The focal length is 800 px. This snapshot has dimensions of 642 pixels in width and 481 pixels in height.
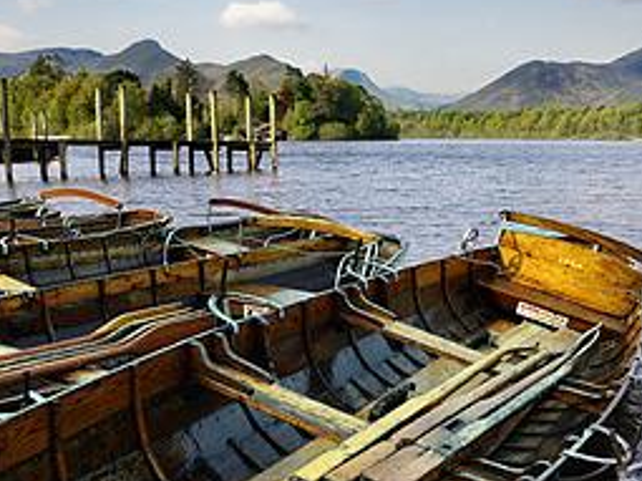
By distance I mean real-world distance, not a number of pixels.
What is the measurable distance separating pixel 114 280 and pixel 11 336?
5.41 feet

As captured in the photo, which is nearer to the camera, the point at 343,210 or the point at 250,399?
the point at 250,399

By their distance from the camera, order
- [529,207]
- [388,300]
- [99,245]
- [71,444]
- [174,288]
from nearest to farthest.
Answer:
[71,444] → [388,300] → [174,288] → [99,245] → [529,207]

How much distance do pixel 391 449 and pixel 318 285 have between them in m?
8.68

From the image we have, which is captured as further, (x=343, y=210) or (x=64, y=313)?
(x=343, y=210)

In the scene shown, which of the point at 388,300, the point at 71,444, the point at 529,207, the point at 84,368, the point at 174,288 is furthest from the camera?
the point at 529,207

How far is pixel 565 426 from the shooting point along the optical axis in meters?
7.33

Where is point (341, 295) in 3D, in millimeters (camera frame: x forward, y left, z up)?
(8814, -237, -609)

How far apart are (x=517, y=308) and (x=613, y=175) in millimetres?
50121

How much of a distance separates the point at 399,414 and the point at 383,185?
144ft

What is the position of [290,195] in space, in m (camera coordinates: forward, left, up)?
(43.61, 1.44, 2.34)

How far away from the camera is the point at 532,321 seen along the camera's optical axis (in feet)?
34.9

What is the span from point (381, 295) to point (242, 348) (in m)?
2.62

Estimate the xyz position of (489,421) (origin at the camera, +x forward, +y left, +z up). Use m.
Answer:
(5.87, -1.27, -1.37)

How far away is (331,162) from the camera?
7799 centimetres

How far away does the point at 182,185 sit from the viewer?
169 ft

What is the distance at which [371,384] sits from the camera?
329 inches

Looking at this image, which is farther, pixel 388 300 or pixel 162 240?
pixel 162 240

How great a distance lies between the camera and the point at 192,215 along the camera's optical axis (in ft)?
109

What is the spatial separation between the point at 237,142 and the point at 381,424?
57.0 m

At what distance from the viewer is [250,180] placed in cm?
5398

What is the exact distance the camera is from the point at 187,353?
6321 millimetres

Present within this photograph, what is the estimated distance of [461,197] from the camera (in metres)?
40.4
